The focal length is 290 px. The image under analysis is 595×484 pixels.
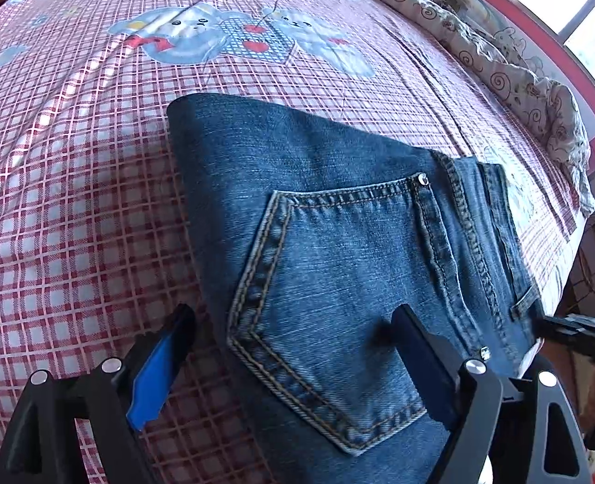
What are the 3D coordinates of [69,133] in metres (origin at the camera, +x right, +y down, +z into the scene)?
(-0.138, -0.065, 0.122)

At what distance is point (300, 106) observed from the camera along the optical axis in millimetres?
202

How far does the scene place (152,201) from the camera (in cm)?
13.0

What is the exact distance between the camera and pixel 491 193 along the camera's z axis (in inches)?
7.56

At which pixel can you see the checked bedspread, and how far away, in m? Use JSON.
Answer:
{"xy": [61, 156], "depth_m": 0.116}

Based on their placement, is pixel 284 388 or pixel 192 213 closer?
pixel 284 388

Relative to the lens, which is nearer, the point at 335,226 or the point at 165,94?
the point at 335,226

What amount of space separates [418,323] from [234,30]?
30.0 cm

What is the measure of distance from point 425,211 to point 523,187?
0.347 m

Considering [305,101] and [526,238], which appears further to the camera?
[526,238]

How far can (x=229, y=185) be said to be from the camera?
10.8 centimetres

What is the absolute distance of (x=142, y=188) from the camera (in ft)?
0.428

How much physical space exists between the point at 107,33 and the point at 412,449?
0.374 metres

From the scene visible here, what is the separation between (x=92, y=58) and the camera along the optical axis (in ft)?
0.495

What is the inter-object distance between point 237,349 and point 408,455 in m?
0.087

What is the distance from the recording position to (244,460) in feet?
0.326

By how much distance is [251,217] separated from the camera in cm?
10.5

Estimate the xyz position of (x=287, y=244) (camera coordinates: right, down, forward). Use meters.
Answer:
(-0.004, 0.001, 0.107)
